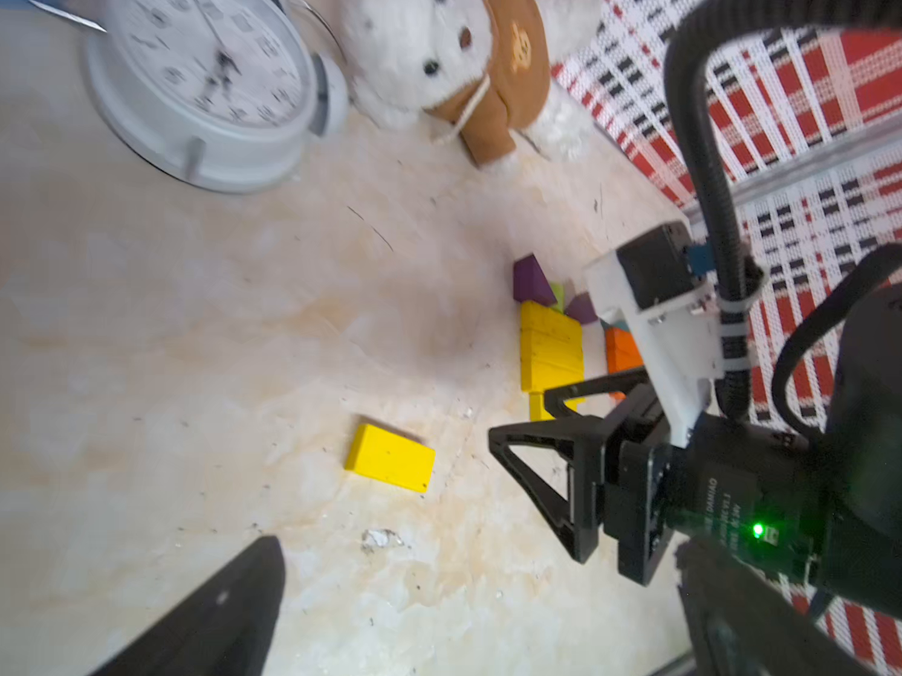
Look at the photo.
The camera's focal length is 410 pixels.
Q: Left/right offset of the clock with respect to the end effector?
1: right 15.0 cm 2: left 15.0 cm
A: 2: left 15.0 cm
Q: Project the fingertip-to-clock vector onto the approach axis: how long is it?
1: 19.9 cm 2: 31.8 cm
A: 1: 19.9 cm
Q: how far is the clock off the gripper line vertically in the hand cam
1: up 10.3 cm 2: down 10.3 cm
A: 1: up 10.3 cm
